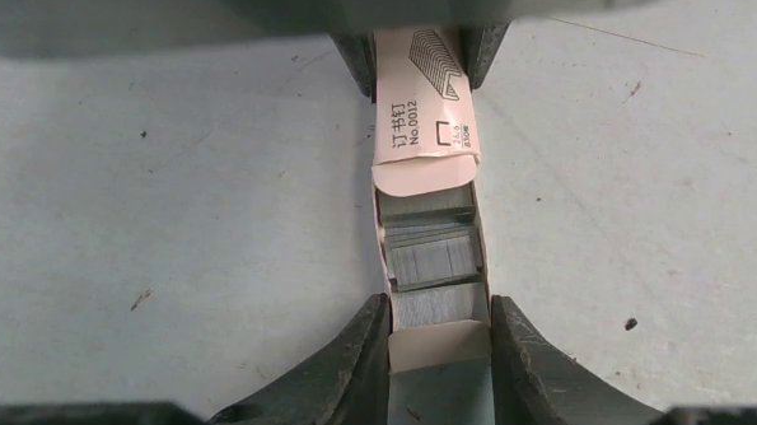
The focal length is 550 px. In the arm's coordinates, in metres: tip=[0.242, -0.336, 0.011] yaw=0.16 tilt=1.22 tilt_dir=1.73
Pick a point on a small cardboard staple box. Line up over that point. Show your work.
Small cardboard staple box: pixel (426, 157)
Going straight down, the gripper lands at: (441, 307)
Error right in the picture ≈ -0.003 m
Error up in the picture ≈ 0.036 m
Picture right, in the arm's axes = (cos(yaw), sin(yaw)) = (cos(0.16), sin(0.16)) = (0.987, 0.159)
Picture up, in the arm's axes = (-sin(yaw), cos(yaw)) = (-0.159, 0.987)
Move = error right * picture right + error up * picture up = -0.003 * (0.987, 0.159) + 0.036 * (-0.159, 0.987) = (-0.009, 0.035) m
Target = tip + move = (0.242, -0.336) + (-0.009, 0.035) = (0.233, -0.301) m
Distance to move = sqrt((-0.009)^2 + 0.035^2) = 0.036 m
Lined up before the move (within 0.02 m)? 0.036 >= 0.02, so no
